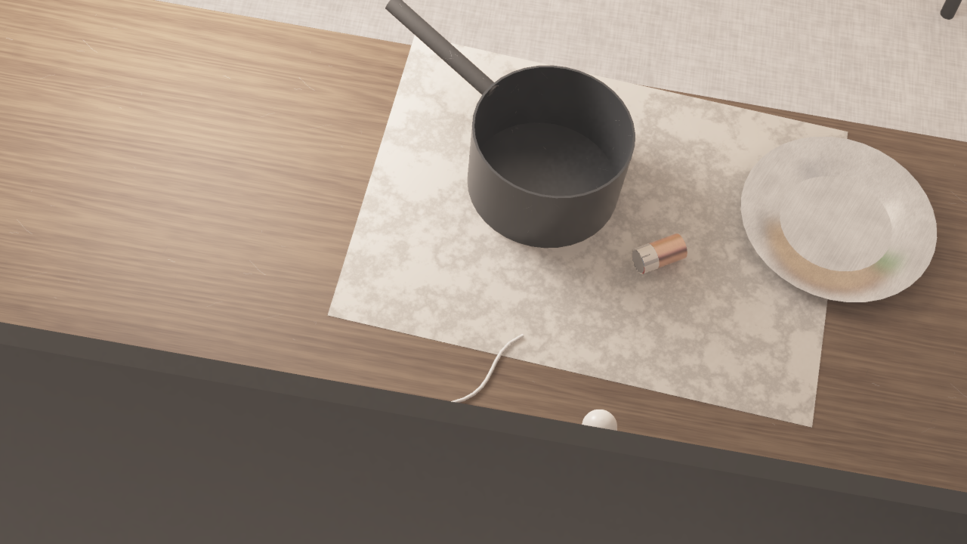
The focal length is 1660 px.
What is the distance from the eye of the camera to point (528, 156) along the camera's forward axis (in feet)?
6.966

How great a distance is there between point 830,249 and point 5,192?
1028 millimetres

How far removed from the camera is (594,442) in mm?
1368

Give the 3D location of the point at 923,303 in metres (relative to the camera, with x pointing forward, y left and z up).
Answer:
(2.063, -0.548, -0.039)

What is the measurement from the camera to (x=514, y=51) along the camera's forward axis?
3065 mm

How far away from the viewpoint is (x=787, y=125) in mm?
2191

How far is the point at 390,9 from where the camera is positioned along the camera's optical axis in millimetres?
2060

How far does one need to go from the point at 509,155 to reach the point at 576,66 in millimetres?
975

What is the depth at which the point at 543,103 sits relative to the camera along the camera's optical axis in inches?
83.46

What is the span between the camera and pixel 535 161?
83.48 inches

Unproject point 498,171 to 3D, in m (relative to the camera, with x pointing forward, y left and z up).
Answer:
(2.107, -0.019, 0.127)

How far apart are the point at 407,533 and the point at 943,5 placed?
2028mm

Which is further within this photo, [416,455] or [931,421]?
[931,421]

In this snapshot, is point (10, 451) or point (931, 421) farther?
point (931, 421)

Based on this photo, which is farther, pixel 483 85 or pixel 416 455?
pixel 483 85

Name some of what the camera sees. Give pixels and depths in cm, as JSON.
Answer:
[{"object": "battery", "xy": [659, 253], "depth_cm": 202.9}, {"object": "plate", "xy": [838, 219], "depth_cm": 211.3}]

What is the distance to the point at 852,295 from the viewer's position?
2.039 metres

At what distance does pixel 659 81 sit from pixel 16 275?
4.726ft
